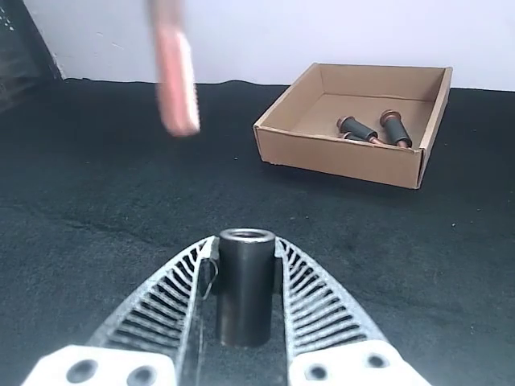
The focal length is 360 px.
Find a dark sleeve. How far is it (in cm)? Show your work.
Position in the image: (245, 286)
Edge pixels: (238, 345), (248, 228)
Size in the image = sqrt((248 - 238)^2 + (345 - 228)^2) = 117 px
True size ≈ 4.0 cm
Distance from the camera = focal length * true size / size in the image = 360 * 4.0 / 117 = 12.3 cm
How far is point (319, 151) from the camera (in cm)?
30.9
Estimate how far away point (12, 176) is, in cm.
43.1
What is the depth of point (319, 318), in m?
0.09
